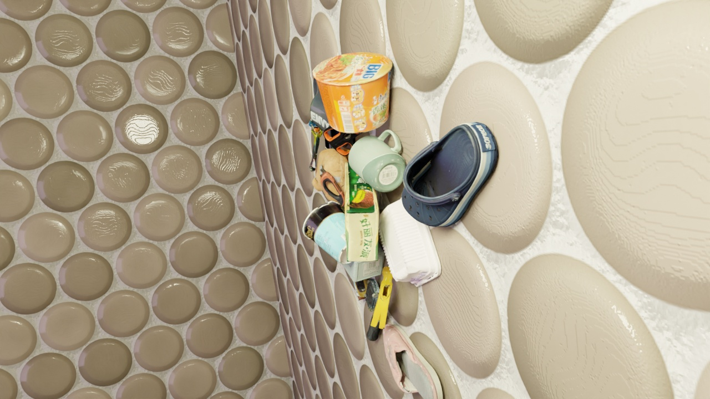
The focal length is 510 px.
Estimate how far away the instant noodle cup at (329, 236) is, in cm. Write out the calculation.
Endpoints: (336, 202), (337, 261)
Physical size ≈ 13.3 cm
Size in pixels = √((337 - 336)² + (261 - 202)²) = 59 px
Depth = focal length × physical size / size in pixels = 510 × 13.3 / 59 = 115.0 cm
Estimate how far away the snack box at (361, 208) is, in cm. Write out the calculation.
Endpoints: (351, 169), (351, 262)
Physical size ≈ 19.2 cm
Size in pixels = 262 - 169 = 93 px
Depth = focal length × physical size / size in pixels = 510 × 19.2 / 93 = 105.3 cm
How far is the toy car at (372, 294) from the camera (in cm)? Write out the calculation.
Endpoints: (373, 277), (370, 310)
Physical size ≈ 8.2 cm
Size in pixels = √((373 - 370)² + (310 - 277)²) = 33 px
Depth = focal length × physical size / size in pixels = 510 × 8.2 / 33 = 126.7 cm
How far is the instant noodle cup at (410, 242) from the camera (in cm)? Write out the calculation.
Endpoints: (393, 202), (421, 286)
Physical size ≈ 17.2 cm
Size in pixels = √((421 - 393)² + (286 - 202)²) = 89 px
Depth = focal length × physical size / size in pixels = 510 × 17.2 / 89 = 98.6 cm
